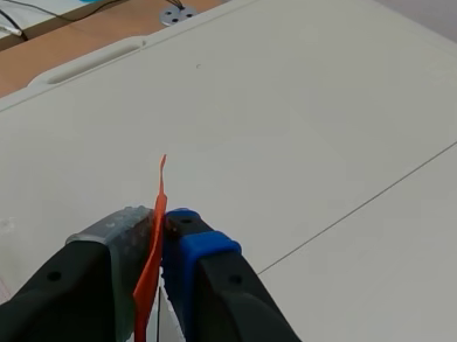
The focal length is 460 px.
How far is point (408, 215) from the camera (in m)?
0.305
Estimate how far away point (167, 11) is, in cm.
86.8
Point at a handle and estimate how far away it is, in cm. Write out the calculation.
Pixel: (62, 72)
Endpoints: (32, 86), (144, 38)
Span in pixels = √((144 - 32)² + (86 - 38)²) = 122 px
Real span ≈ 11.8 cm
Distance from the camera = focal length × real span / span in pixels = 460 × 11.8 / 122 = 44.5 cm
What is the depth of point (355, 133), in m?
0.352
